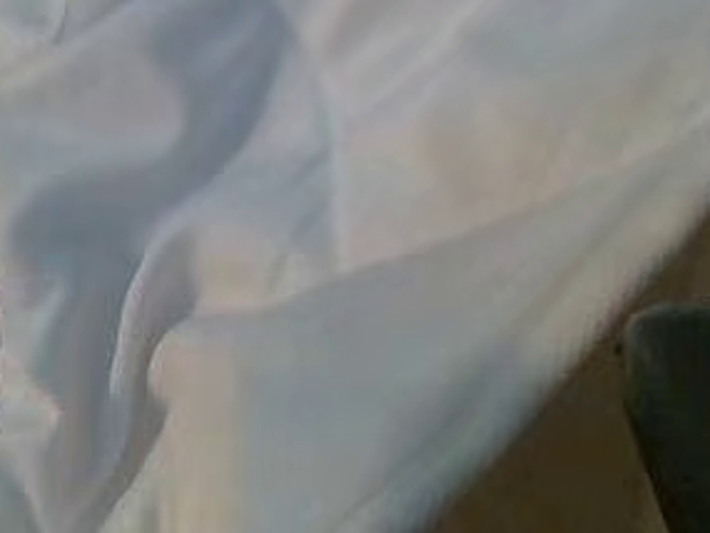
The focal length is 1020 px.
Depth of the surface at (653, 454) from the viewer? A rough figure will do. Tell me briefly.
The surface at (653, 454) is at a depth of 10 centimeters.

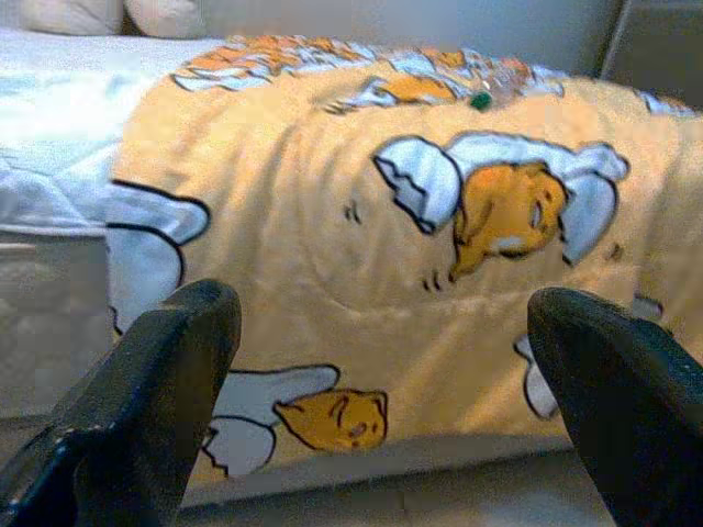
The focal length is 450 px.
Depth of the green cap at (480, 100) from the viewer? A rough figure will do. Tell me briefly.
The green cap at (480, 100) is at a depth of 64 centimeters.

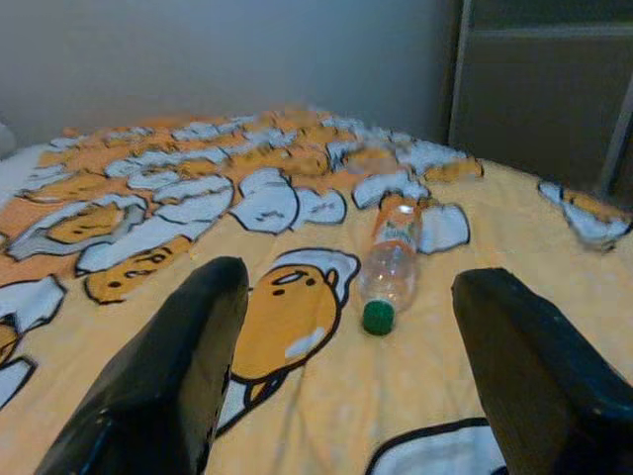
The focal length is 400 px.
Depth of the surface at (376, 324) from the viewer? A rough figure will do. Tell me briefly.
The surface at (376, 324) is at a depth of 37 centimeters.

